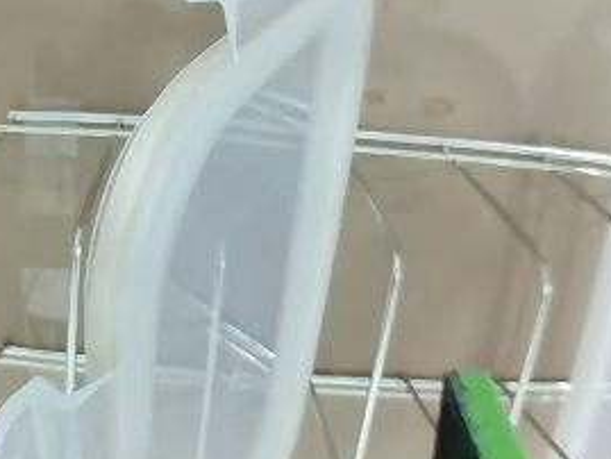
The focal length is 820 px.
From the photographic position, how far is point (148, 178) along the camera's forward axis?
10.9 cm

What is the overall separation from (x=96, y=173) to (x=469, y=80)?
13.1 cm

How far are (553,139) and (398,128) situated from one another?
0.058 metres

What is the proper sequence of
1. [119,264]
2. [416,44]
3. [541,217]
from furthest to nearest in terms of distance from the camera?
[541,217]
[416,44]
[119,264]

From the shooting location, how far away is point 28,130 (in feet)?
0.869

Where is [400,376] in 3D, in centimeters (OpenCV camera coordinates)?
(3.7, 5.5, 30.9)

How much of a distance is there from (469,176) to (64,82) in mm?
142

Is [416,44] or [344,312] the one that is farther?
[344,312]

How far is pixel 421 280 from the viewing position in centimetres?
29.8

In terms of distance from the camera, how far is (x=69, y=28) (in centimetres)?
25.8

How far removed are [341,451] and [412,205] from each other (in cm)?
10.1

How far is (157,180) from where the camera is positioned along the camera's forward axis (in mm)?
110

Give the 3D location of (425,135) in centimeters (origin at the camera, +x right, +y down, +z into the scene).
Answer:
(4.2, -3.2, 28.2)

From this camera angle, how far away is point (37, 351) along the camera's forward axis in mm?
289

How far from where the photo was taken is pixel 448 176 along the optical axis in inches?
11.28

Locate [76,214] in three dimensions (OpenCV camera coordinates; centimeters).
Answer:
(-7.8, -0.5, 27.7)

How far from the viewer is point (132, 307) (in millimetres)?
113

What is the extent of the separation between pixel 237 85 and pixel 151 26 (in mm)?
152

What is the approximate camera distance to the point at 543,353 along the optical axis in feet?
1.025

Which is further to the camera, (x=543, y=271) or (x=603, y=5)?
(x=543, y=271)

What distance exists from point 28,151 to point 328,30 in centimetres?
12.3

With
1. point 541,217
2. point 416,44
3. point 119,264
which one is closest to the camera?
point 119,264
